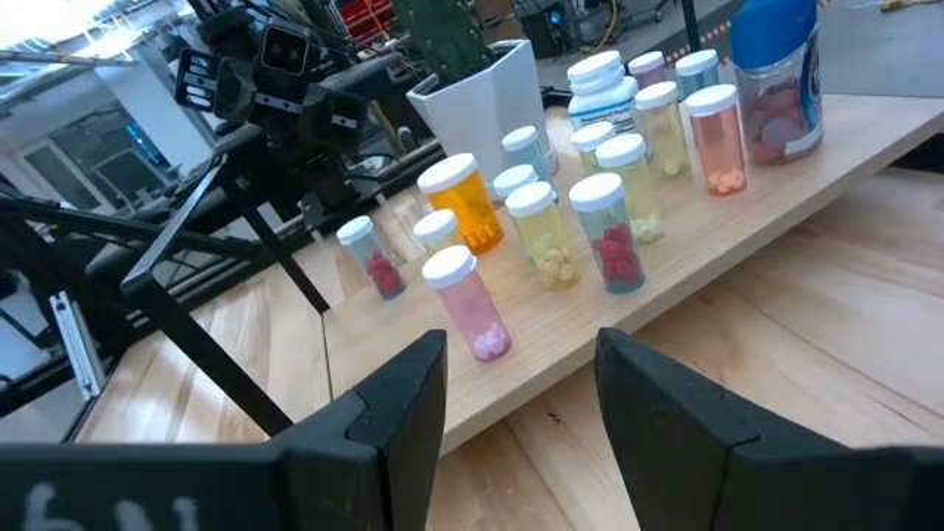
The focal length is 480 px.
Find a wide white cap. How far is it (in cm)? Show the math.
Location: (450, 264)
Opposite edges: (425, 278), (472, 255)
Size in pixels = √((472 - 425)² + (278 - 255)²) = 52 px
Actual size ≈ 2.7 cm
Distance = focal length · actual size / size in pixels = 480 · 2.7 / 52 = 24.9 cm
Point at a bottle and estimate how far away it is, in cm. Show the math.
Location: (775, 52)
Opposite edges: (737, 83), (818, 79)
Size in pixels = √((818 - 737)² + (83 - 79)²) = 81 px
Actual size ≈ 4.9 cm
Distance = focal length · actual size / size in pixels = 480 · 4.9 / 81 = 29.0 cm
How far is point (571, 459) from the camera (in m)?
0.23
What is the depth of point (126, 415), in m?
0.45
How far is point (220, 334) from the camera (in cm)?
51.2
